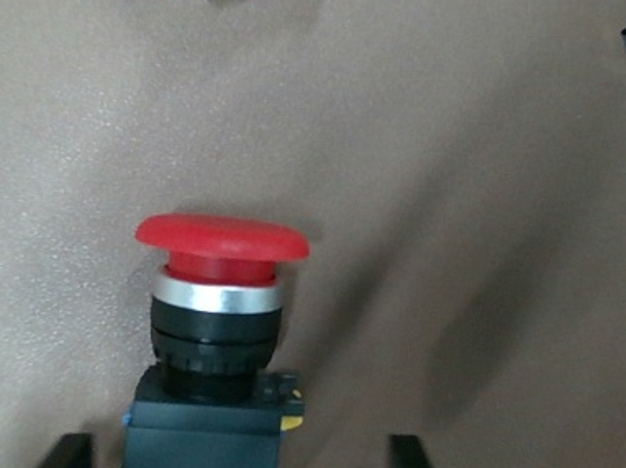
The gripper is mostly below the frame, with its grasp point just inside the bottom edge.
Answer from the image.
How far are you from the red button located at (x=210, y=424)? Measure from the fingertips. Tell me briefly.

Roughly 3.8 cm.

